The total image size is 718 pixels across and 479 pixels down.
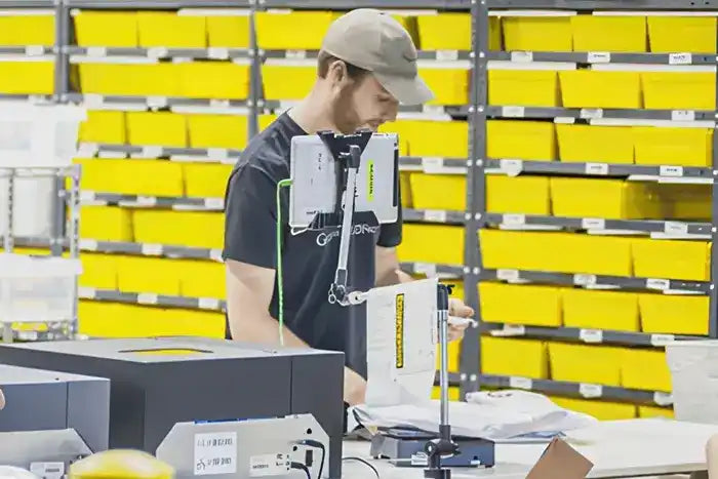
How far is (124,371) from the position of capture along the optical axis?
4833 millimetres

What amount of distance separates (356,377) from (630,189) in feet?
22.1

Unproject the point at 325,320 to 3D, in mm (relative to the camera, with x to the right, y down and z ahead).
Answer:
(-82, 200, 6804)

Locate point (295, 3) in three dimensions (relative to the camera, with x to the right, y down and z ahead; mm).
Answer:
(-329, -1230, 14343)

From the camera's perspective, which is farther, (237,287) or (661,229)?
(661,229)

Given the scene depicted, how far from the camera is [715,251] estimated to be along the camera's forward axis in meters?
12.6

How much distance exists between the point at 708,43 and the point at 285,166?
6.18 meters

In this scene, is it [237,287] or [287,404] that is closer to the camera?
[287,404]

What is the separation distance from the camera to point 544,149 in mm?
13225

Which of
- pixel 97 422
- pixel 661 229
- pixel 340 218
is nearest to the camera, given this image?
pixel 97 422

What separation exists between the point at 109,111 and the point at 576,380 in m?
3.45

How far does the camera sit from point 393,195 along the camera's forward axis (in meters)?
6.42

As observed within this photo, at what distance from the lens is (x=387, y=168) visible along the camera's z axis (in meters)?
6.32

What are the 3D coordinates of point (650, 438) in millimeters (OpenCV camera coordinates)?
(766, 522, 7225)

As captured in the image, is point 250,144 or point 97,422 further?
point 250,144

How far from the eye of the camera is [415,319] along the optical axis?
19.0 feet

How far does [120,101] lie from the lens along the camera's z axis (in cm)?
1520

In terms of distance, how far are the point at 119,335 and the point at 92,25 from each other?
69.9 inches

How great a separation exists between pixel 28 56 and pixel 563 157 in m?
3.88

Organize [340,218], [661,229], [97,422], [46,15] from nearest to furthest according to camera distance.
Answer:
[97,422] → [340,218] → [661,229] → [46,15]

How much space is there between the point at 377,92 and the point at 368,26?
17cm

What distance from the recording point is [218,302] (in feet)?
48.1

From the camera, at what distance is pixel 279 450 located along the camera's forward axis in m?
5.06
